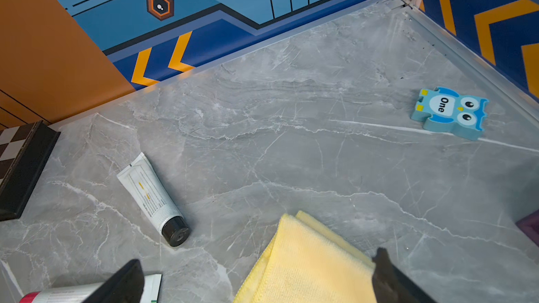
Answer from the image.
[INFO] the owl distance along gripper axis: 202 millimeters
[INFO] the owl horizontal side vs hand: right
